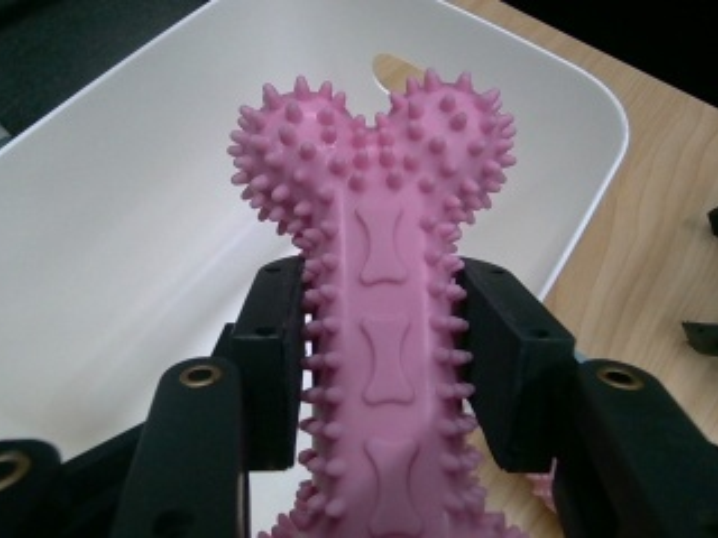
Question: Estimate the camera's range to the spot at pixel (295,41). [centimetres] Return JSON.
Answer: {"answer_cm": 25.8}

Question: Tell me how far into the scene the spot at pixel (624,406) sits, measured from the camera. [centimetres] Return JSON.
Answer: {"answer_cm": 6.4}

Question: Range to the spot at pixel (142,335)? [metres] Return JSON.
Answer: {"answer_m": 0.279}

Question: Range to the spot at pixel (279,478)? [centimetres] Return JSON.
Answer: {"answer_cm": 26.0}

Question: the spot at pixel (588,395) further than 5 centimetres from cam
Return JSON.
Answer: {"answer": true}

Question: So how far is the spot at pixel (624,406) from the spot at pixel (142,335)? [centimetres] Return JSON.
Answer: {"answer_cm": 26.9}

